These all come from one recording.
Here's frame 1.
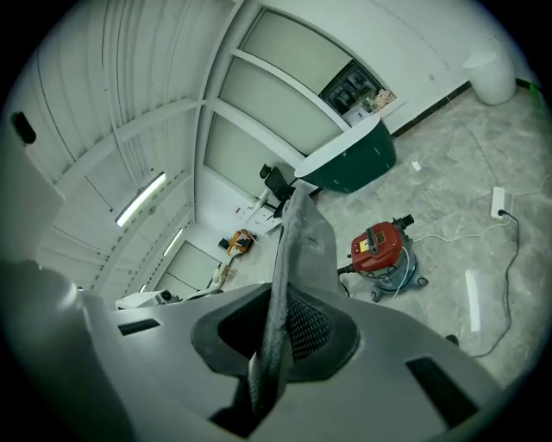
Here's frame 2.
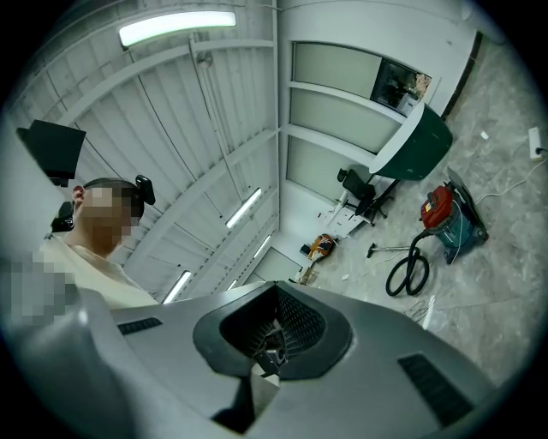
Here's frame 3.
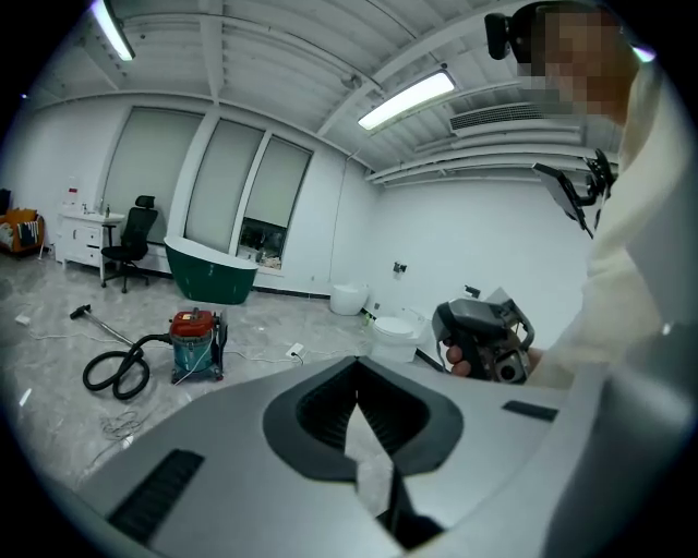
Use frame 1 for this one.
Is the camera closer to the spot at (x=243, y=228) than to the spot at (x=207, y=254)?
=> Yes
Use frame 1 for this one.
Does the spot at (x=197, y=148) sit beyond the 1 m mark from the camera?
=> Yes
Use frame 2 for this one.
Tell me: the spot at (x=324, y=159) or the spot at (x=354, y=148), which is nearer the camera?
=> The spot at (x=354, y=148)
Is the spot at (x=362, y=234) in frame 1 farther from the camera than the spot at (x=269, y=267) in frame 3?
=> No
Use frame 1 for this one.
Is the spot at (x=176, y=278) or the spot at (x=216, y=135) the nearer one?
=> The spot at (x=216, y=135)
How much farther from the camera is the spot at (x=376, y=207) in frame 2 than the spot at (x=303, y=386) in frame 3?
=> 2.08 m
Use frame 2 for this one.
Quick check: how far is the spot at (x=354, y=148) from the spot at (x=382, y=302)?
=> Roughly 2.52 m
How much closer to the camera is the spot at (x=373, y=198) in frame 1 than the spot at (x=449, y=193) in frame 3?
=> 0.79 m
